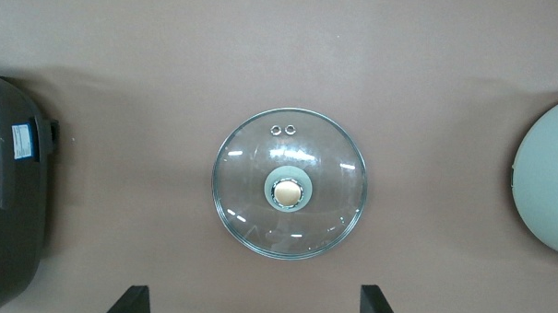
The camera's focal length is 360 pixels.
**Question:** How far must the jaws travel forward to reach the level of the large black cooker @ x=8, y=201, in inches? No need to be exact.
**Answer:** around 10 in

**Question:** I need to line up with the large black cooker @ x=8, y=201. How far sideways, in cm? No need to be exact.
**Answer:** left by 30 cm

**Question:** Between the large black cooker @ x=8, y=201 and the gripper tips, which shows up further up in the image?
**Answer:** the large black cooker @ x=8, y=201

